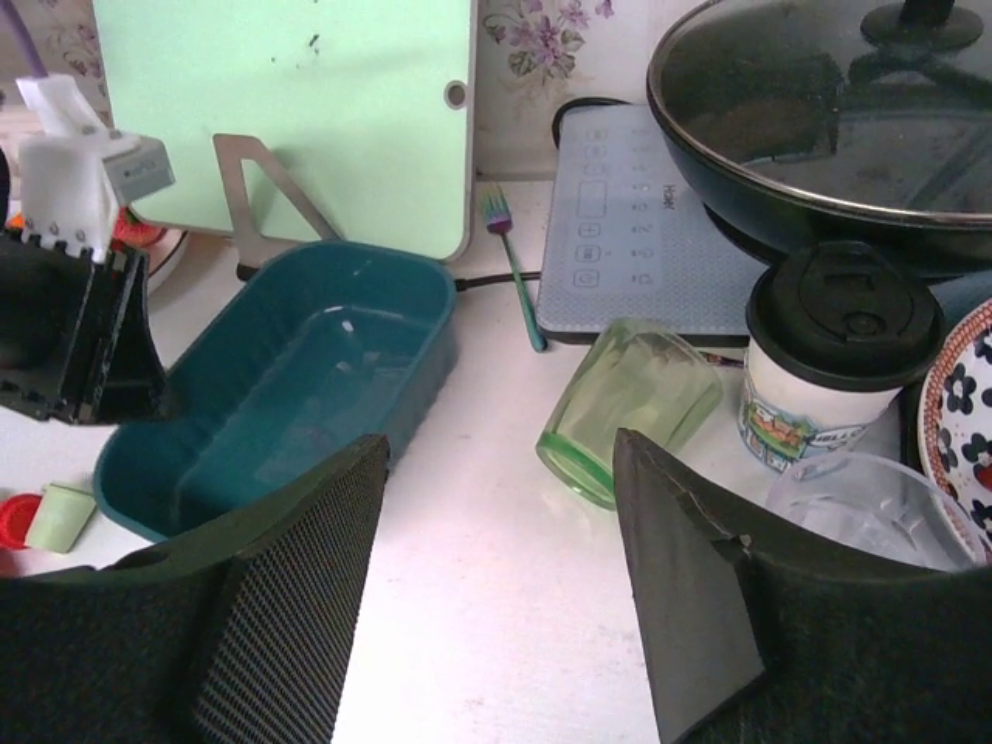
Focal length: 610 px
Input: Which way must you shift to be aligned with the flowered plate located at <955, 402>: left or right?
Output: right
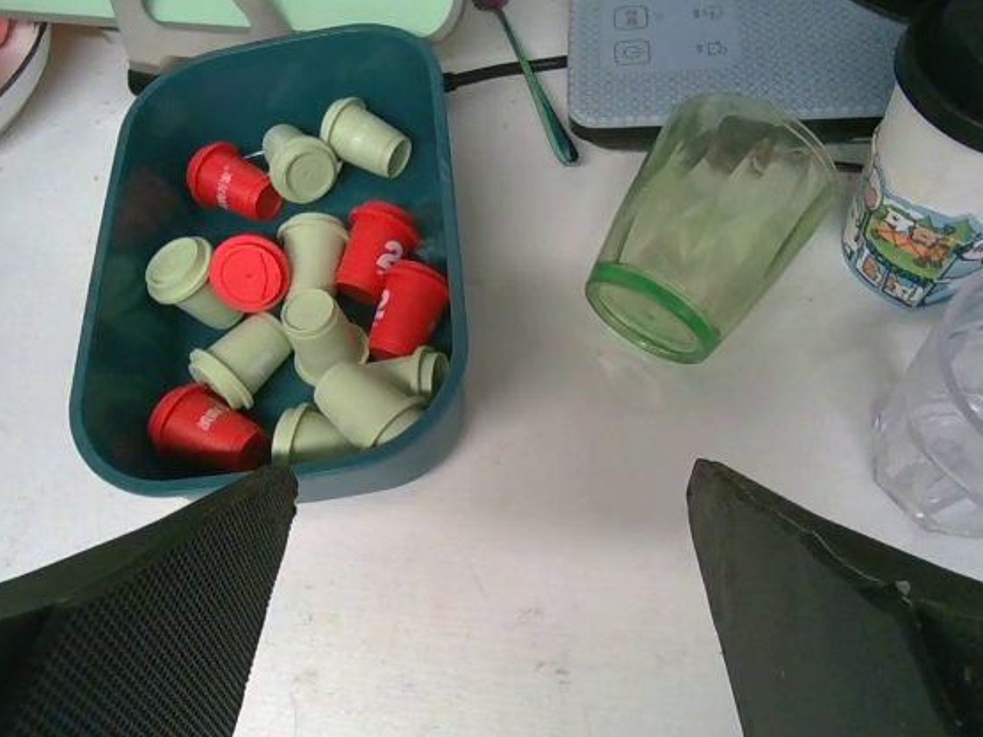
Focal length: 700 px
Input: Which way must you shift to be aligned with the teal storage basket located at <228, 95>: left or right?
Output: left
